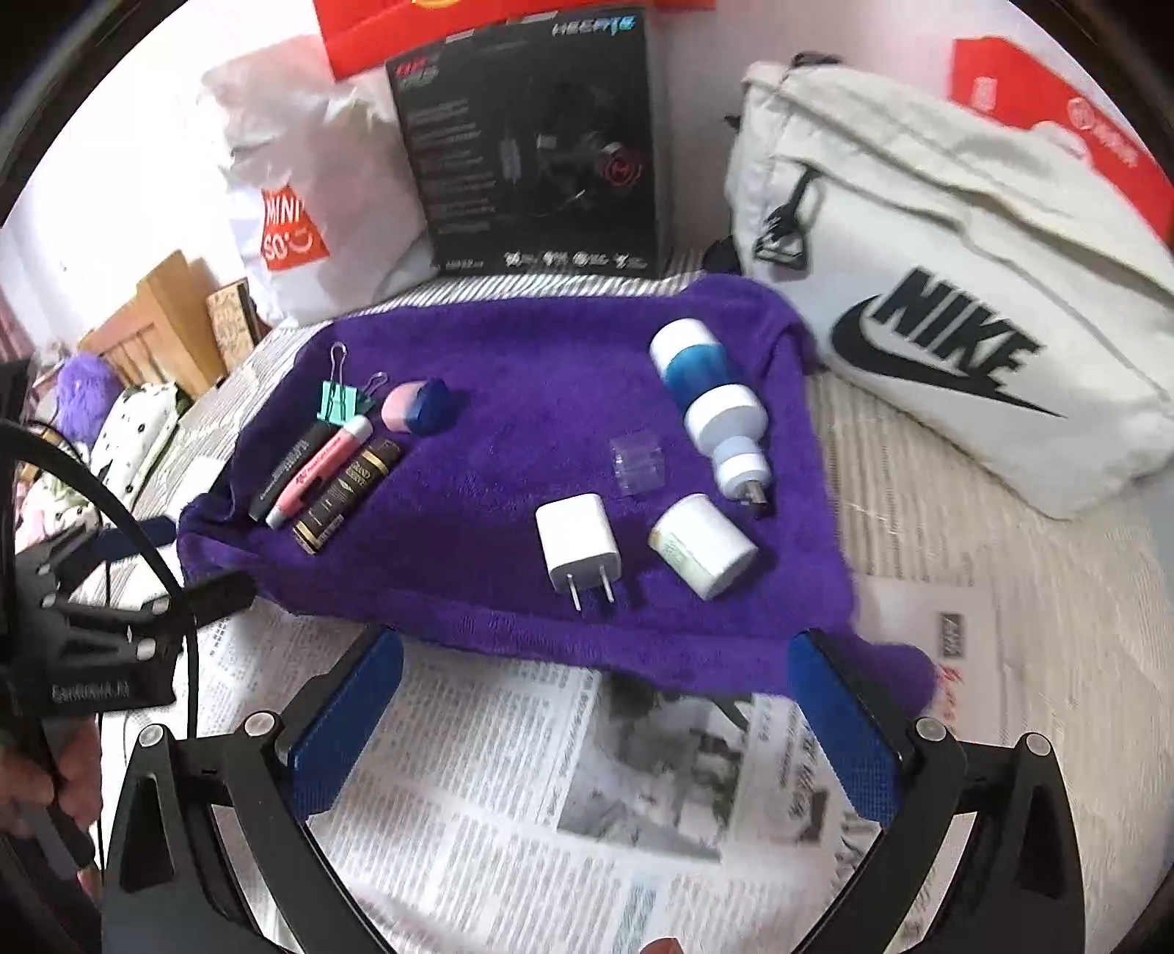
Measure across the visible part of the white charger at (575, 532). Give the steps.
True size: about 3.7 cm
Endpoints: (567, 498), (590, 589)
Size in pixels = sqrt((590 - 567)^2 + (589 - 498)^2) = 94 px
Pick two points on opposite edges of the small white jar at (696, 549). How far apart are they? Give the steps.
True size: about 2.8 cm
Endpoints: (675, 571), (728, 518)
Size in pixels = sqrt((728 - 675)^2 + (571 - 518)^2) = 75 px
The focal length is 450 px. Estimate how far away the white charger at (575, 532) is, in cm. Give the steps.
Depth = focal length * true size / size in pixels = 450 * 3.7 / 94 = 17.7 cm
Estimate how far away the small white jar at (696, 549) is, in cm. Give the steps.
Depth = focal length * true size / size in pixels = 450 * 2.8 / 75 = 16.8 cm
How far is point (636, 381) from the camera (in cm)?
25.3
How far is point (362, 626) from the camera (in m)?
0.19
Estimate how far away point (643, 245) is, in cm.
31.7
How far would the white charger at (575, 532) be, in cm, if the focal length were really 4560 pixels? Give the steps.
Depth = focal length * true size / size in pixels = 4560 * 3.7 / 94 = 179.5 cm
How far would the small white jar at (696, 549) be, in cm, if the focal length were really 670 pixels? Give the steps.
Depth = focal length * true size / size in pixels = 670 * 2.8 / 75 = 25.0 cm
